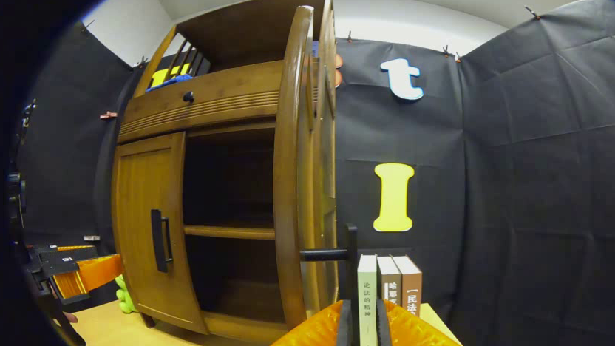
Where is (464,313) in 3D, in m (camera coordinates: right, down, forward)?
(0.666, 0.716, 0.702)

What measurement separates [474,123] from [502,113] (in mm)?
172

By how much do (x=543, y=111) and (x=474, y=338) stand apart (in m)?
1.10

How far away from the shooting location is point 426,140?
0.95 meters

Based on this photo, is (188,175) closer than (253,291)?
Yes

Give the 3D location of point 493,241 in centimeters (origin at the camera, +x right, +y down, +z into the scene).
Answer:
(70.9, 29.5, 67.2)

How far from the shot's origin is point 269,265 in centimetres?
71.2

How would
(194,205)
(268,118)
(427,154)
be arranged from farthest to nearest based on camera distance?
(427,154), (194,205), (268,118)

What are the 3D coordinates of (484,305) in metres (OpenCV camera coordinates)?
(0.687, 0.611, 0.611)

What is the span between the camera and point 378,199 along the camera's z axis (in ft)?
3.06

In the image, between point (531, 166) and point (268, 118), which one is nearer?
point (268, 118)

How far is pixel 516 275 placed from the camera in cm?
51.3

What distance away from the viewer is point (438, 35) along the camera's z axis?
113.2 cm

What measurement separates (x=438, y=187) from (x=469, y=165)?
0.633 ft

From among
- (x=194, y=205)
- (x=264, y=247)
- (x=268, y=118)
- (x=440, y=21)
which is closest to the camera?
(x=268, y=118)

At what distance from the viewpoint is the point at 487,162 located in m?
0.78

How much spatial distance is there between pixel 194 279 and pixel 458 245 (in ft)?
3.38

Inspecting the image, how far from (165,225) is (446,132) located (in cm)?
112.7

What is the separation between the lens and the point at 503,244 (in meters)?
0.62

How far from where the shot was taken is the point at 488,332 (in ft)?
1.72

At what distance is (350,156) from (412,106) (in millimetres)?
410

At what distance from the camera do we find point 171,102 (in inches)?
19.32

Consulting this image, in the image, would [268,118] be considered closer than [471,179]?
Yes
